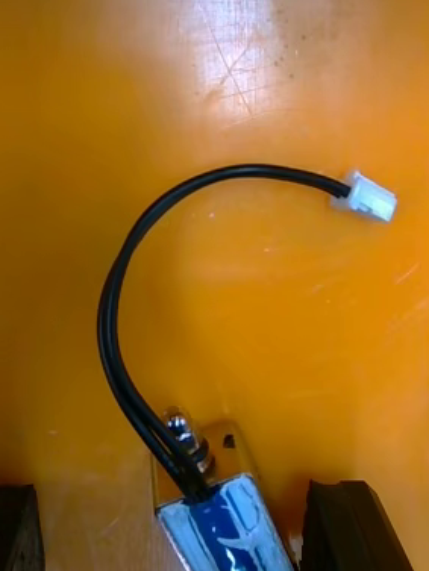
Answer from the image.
The camera sees the surface at (340,161) at a depth of 3.6 inches.
The scene depth at the surface at (29,308) is 3.6 inches.
The surface at (243,403) sits 4.0 inches from the camera.
In camera coordinates, the surface at (144,308) has a depth of 3.7 inches.
In this image, the depth of the surface at (407,533) is roughly 4.6 inches.
The 3D distance between the surface at (340,161) and the surface at (243,403) comes to 1.7 inches.
